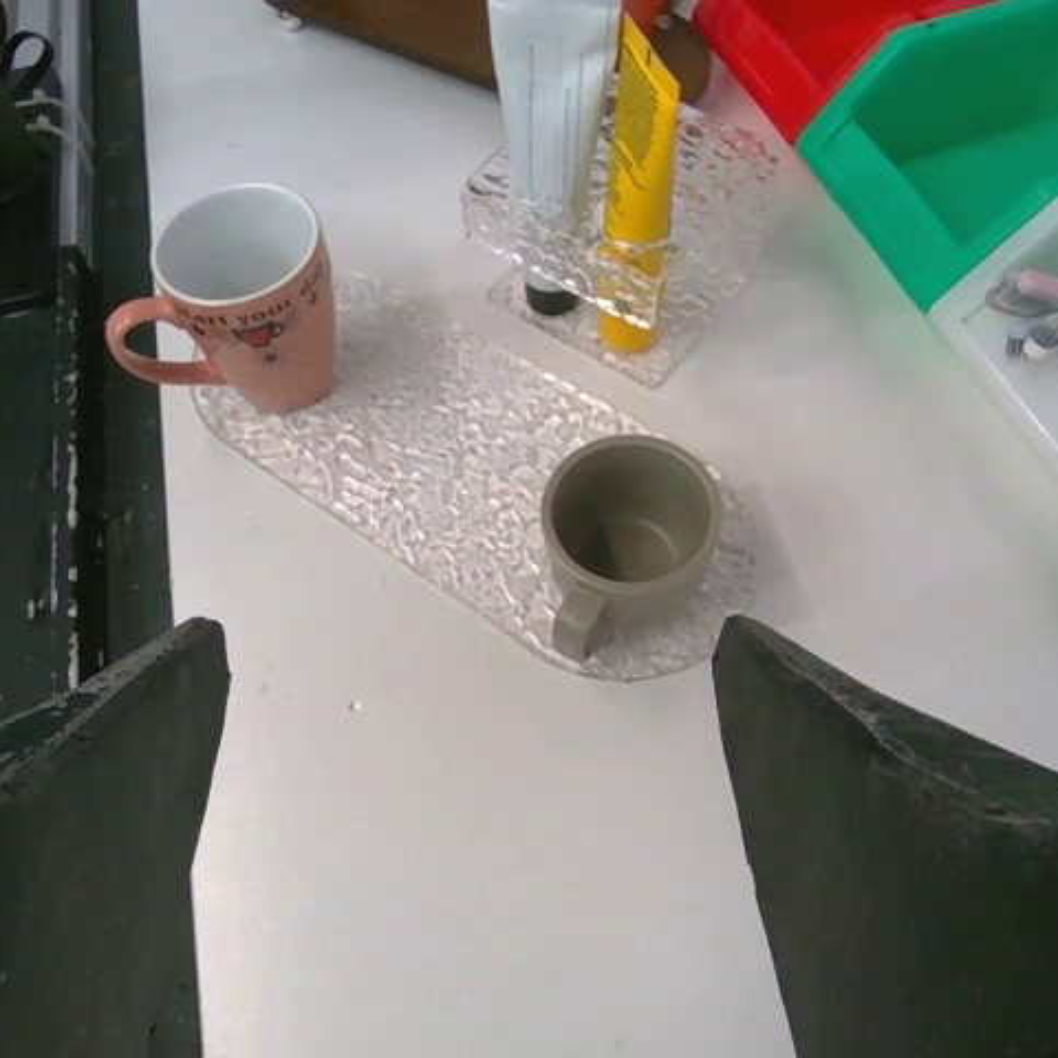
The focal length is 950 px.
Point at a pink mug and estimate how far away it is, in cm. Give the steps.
Location: (236, 258)
Edges: (221, 190), (221, 382)
Apparent size = 382 - 190 = 192 px
Physical size ≈ 8.0 cm
Distance = focal length × physical size / apparent size = 950 × 8.0 / 192 = 39.6 cm
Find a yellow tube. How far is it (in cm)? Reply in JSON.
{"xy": [640, 208], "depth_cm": 37.4}
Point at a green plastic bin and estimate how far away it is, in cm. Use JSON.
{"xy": [1028, 98], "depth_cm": 49.7}
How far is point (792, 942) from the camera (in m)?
0.112
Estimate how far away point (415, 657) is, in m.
0.387
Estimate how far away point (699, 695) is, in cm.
37.1
